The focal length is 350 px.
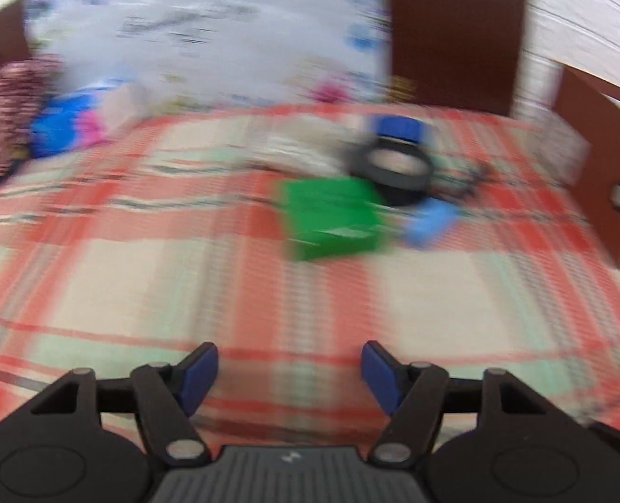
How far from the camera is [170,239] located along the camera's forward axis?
218mm

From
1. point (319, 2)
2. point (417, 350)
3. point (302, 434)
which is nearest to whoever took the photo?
point (302, 434)

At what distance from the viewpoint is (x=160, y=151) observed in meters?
0.313

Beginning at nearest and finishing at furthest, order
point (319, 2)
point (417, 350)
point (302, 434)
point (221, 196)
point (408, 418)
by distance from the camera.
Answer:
point (408, 418) → point (302, 434) → point (417, 350) → point (221, 196) → point (319, 2)

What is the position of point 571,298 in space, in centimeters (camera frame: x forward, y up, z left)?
(18.1, -2.8, -17.2)

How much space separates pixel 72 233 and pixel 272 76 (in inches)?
11.56

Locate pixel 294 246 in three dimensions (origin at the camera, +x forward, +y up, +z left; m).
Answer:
(0.196, 0.003, 0.009)

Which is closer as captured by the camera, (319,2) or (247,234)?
(247,234)

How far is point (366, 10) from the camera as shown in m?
0.336

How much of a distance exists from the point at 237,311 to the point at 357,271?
0.070 meters

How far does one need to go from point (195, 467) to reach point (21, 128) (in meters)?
0.456

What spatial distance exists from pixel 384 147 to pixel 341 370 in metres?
0.190

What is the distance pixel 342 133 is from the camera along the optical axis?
28.1cm

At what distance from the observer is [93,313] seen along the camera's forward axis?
0.569 feet

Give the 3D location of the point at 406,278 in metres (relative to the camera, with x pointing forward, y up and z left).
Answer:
(0.195, -0.015, -0.055)

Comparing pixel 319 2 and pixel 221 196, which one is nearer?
pixel 221 196

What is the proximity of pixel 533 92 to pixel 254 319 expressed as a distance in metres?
0.510

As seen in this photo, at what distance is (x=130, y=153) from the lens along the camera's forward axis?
0.318 meters

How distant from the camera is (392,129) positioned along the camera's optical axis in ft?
0.882

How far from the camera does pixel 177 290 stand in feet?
0.611

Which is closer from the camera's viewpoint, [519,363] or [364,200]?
[519,363]

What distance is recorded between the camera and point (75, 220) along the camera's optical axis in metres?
0.238

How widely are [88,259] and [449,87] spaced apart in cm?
43.9
